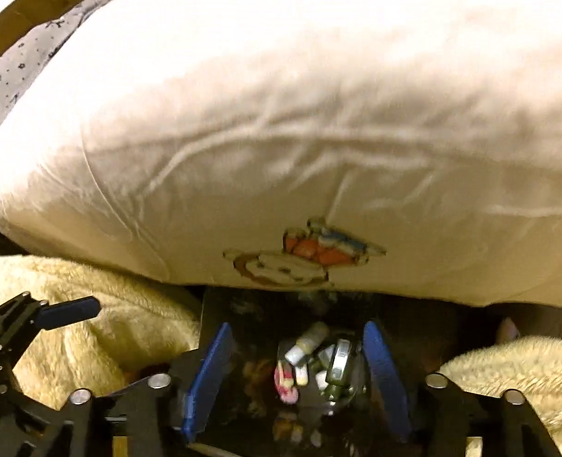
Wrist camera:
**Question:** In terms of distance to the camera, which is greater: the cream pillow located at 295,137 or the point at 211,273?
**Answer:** point at 211,273

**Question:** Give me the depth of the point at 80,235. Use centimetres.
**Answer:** 20.5

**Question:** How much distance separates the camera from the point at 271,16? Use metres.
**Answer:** 0.073

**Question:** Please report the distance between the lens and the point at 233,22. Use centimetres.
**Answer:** 7.8

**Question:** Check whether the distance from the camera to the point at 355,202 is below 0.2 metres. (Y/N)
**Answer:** Y

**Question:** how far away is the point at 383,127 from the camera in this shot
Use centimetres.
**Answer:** 8.1

